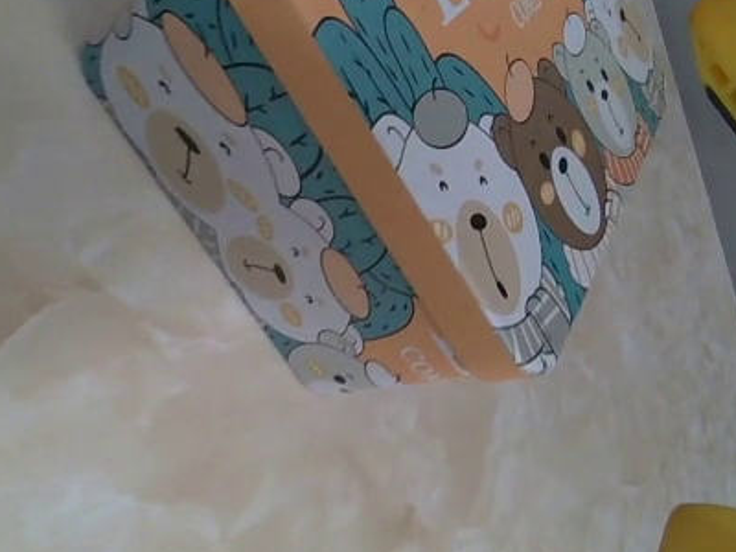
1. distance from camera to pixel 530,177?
0.190 meters.
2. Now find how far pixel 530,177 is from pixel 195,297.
0.094 meters.
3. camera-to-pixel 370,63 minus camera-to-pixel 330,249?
-0.023 meters.
